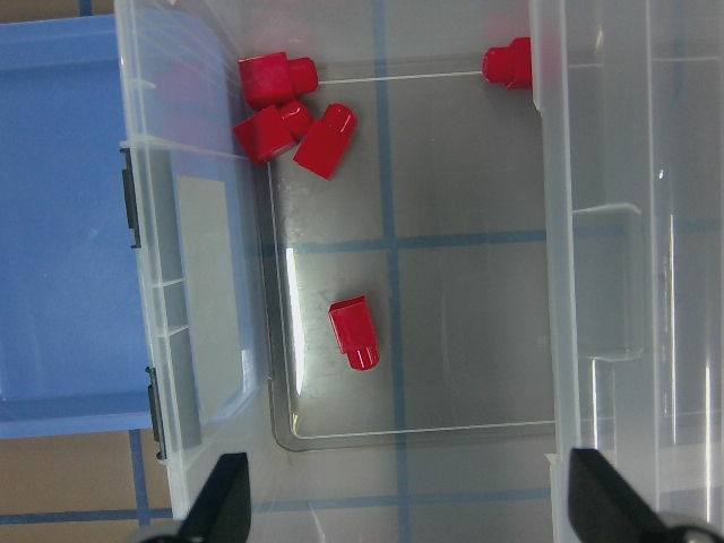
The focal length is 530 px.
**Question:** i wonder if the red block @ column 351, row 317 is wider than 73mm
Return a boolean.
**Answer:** false

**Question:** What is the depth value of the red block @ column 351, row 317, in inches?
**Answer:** 16.3

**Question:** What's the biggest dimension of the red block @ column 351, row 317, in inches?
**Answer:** 2.2

